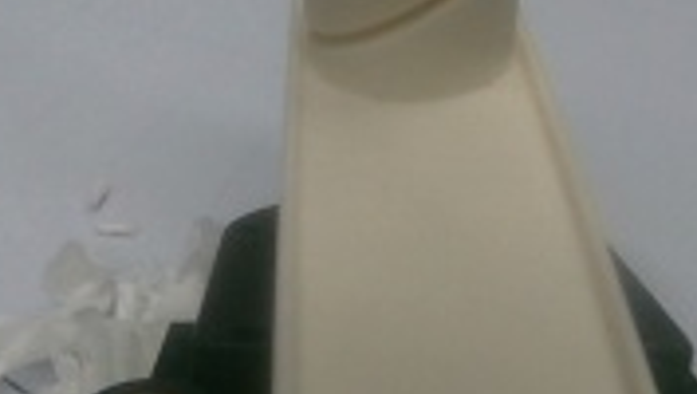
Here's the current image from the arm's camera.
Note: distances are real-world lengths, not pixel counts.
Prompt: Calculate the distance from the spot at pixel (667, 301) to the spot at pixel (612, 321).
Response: 5.2 inches

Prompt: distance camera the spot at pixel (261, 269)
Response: 3.7 inches

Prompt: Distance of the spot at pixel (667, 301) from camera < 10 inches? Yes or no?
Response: yes

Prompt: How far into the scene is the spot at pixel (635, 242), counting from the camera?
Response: 8.5 inches

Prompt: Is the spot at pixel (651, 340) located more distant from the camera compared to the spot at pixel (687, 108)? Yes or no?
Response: no

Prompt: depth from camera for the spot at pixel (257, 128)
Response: 9.6 inches

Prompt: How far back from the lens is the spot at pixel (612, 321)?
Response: 3.1 inches

